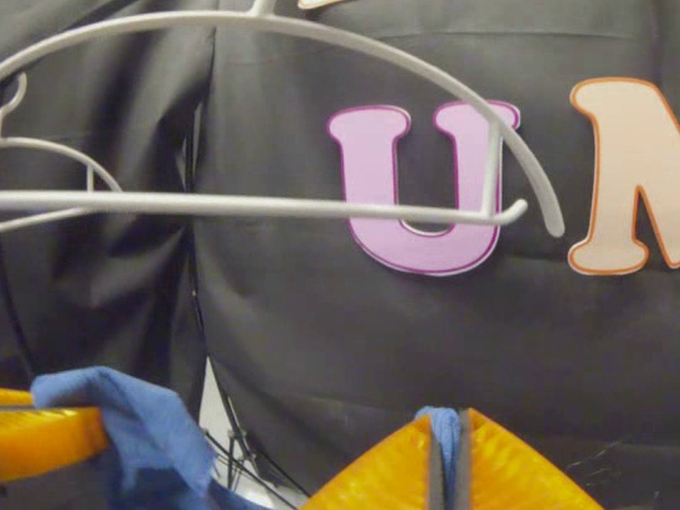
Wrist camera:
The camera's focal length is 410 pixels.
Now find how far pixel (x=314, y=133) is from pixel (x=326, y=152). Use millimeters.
47 mm

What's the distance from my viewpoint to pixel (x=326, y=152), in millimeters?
659 mm

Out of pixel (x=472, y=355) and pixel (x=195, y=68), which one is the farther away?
pixel (x=195, y=68)

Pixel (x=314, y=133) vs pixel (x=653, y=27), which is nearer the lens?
pixel (x=653, y=27)

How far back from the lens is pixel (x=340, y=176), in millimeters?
656 mm

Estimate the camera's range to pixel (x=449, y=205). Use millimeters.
597 mm

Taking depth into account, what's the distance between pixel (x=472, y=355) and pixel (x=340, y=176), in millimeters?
392 mm

